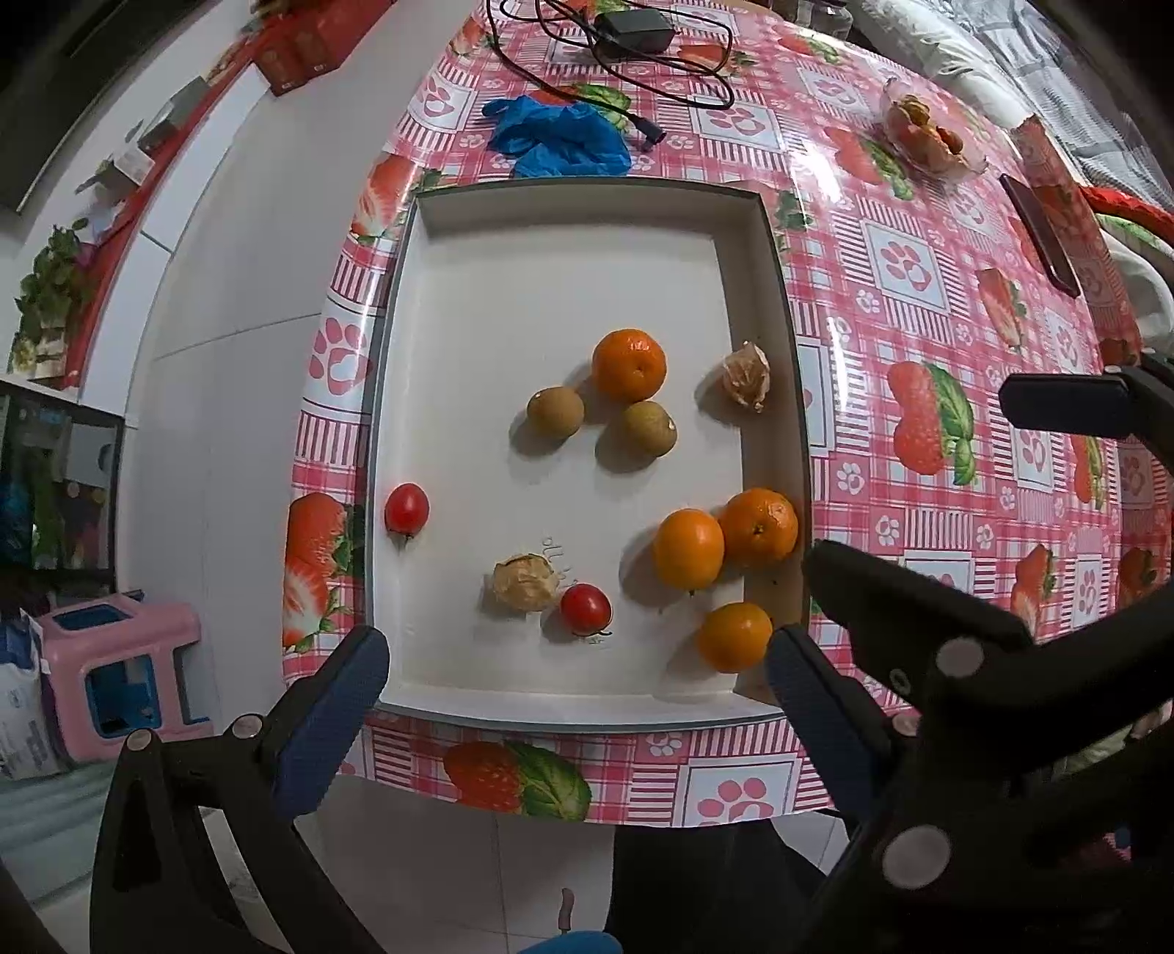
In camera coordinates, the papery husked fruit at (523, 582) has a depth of 7.8 inches.
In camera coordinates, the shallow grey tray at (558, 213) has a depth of 9.3 inches.
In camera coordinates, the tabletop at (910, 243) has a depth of 9.2 inches.
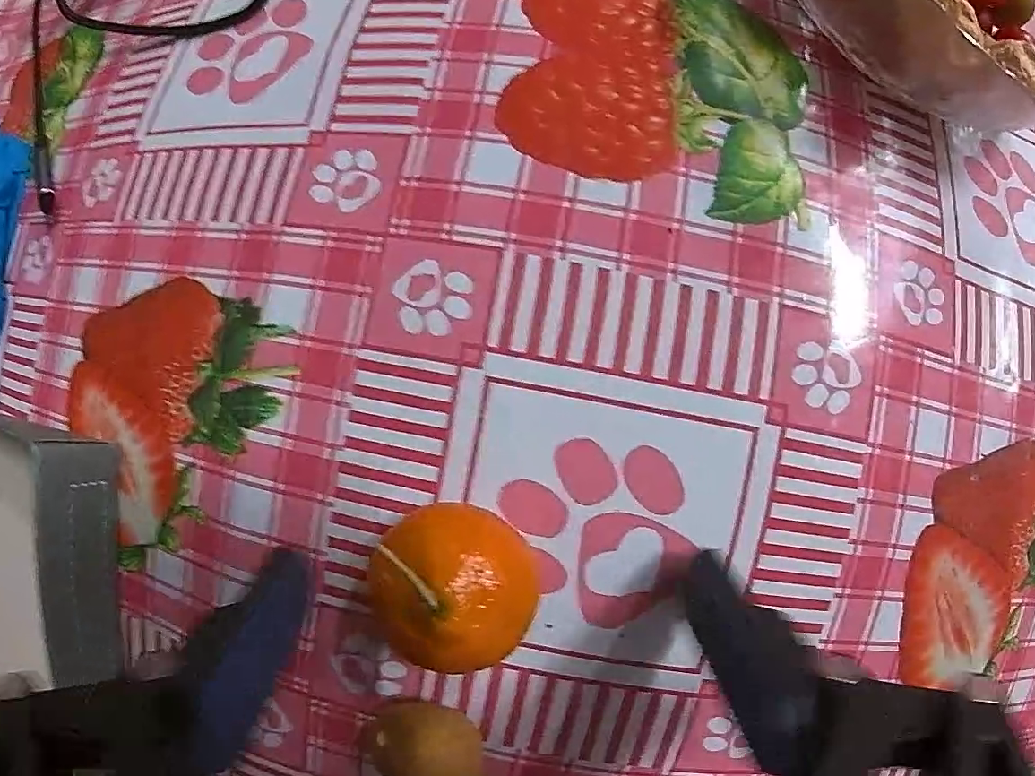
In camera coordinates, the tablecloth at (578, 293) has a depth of 4.9 inches.
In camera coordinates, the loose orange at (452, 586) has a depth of 3.7 inches.
